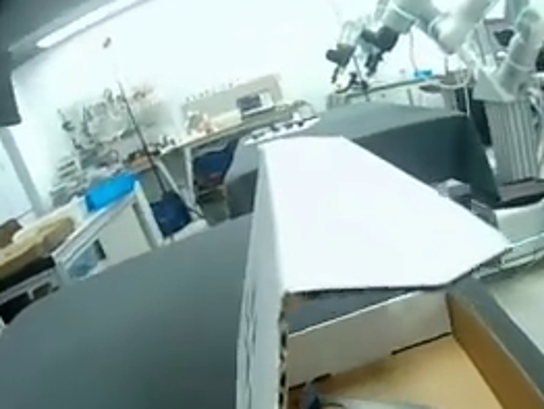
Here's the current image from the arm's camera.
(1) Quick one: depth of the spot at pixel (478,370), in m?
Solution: 0.241 m
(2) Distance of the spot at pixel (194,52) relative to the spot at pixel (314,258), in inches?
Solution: 190.7 in
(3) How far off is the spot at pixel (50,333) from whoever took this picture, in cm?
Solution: 57.2 cm
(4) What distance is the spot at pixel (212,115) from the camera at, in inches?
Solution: 183.0 in
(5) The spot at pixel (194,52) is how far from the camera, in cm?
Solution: 454.1 cm
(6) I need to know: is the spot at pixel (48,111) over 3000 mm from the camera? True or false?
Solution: true
